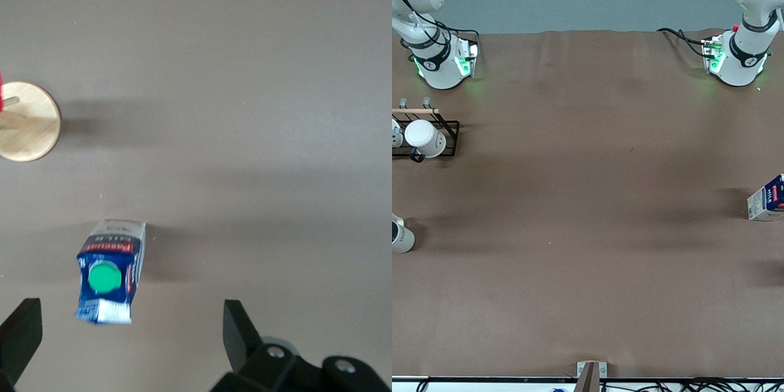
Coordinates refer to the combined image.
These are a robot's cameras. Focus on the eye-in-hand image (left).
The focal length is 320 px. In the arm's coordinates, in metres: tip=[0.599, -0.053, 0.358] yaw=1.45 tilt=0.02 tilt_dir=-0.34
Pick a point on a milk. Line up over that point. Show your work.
Milk: pixel (109, 272)
Spot straight below the gripper: (147, 212)
Offset right in the image ≈ -0.037 m
Offset up in the image ≈ -0.037 m
Image right, in the arm's axes = (cos(yaw), sin(yaw)) = (cos(1.45), sin(1.45)) = (0.121, 0.993)
Image up, in the arm's axes = (-sin(yaw), cos(yaw)) = (-0.993, 0.121)
Move = offset right × image right + offset up × image up = -0.037 × (0.121, 0.993) + (-0.037) × (-0.993, 0.121) = (0.032, -0.041) m
New position = tip + move = (0.599, -0.053) + (0.032, -0.041) = (0.631, -0.094) m
Distance to move = √(0.032² + (-0.041)²) = 0.052 m
Lined up to begin with (within 0.02 m)? 0.052 ≥ 0.02, so no
